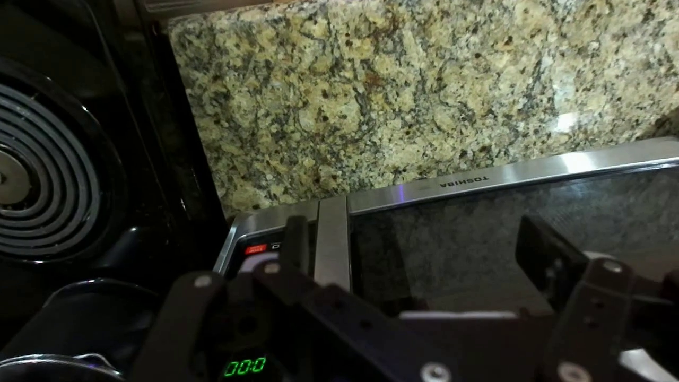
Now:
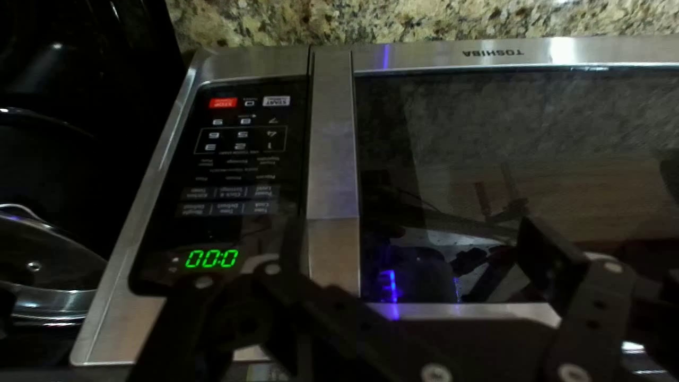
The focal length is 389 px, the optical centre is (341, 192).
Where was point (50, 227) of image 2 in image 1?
[118, 373]
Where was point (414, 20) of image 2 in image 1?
[400, 168]
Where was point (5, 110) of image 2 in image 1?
[92, 281]
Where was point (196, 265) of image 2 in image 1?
[232, 374]
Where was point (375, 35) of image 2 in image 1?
[373, 183]
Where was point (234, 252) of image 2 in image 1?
[263, 360]
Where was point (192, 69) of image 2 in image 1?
[233, 227]
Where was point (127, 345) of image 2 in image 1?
out of view
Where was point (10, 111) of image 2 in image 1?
[96, 281]
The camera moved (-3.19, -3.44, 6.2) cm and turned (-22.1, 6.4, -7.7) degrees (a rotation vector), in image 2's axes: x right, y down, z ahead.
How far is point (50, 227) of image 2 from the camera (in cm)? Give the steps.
In image 1: (118, 373)
Lens distortion: small
Corrected for the turn = (118, 373) rotated by (22.1, -6.4, 7.7) degrees = (66, 185)
Parallax in y = 185 - 227 = -42 px
Pixels from centre = 185 - 192 = -7 px
Depth = (focal length * move down - pixels from centre * move ahead) / parallax = (389 * (-3.44) - (-7) * 6.2) / (-42) = (-1338.16 - (-43.4)) / (-42) = -1294.76 / (-42) = 30.8 cm
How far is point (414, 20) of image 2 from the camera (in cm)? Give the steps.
In image 1: (400, 168)
Lens distortion: small
Corrected for the turn = (400, 168) rotated by (22.1, -6.4, 7.7) degrees = (373, 13)
Parallax in x = 373 - 414 = -41 px
Pixels from centre = 373 - 341 = 32 px
Depth = (focal length * move right - pixels from centre * move ahead) / parallax = (389 * (-3.19) - 32 * 6.2) / (-41) = (-1240.91 - 198.4) / (-41) = -1439.31 / (-41) = 35.1 cm
